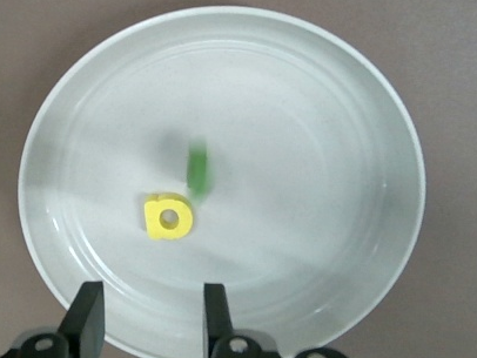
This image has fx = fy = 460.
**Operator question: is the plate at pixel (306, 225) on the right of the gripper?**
yes

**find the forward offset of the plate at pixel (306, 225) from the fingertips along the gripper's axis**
0.085 m

